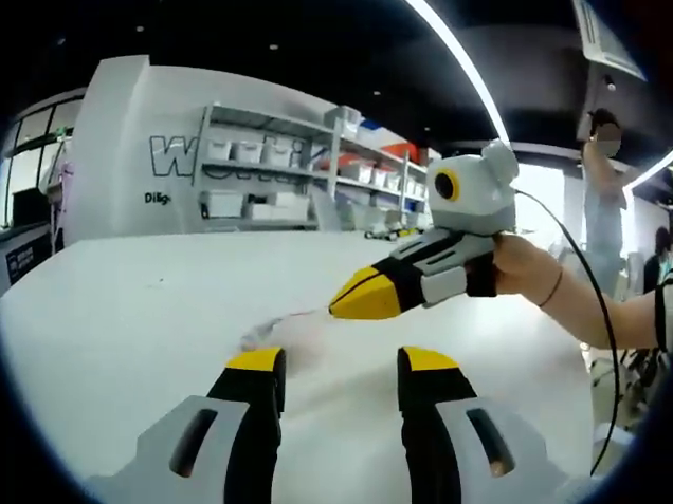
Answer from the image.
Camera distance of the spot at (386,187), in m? Estimated at 3.446 metres.
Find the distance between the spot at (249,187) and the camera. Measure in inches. Its depth is about 104.4 inches.
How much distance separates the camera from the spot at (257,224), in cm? Approximately 228.7 centimetres.
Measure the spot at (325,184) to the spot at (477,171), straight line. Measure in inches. They're about 123.4 inches apart.
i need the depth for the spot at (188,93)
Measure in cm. 178.3 centimetres or so.
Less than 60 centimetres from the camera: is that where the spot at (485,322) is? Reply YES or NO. YES.
